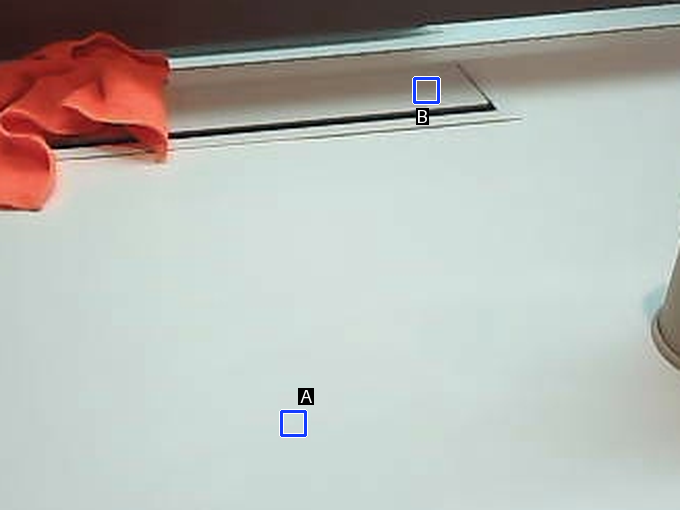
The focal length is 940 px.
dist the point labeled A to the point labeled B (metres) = 0.356
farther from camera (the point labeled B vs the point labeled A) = point labeled B
